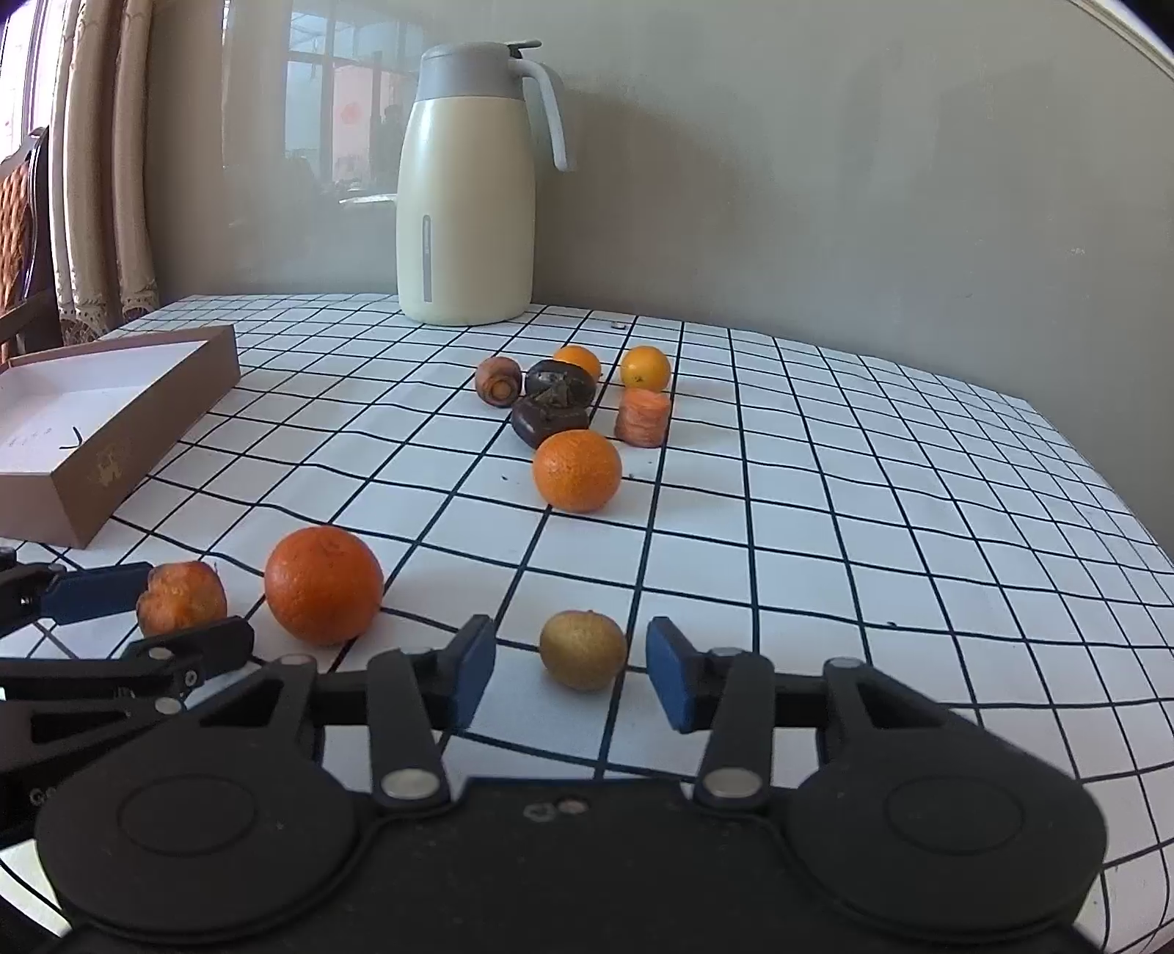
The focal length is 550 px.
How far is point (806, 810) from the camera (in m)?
0.049
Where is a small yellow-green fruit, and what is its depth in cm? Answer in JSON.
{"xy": [582, 650], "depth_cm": 16.2}
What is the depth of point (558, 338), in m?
0.467
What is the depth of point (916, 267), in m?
0.462
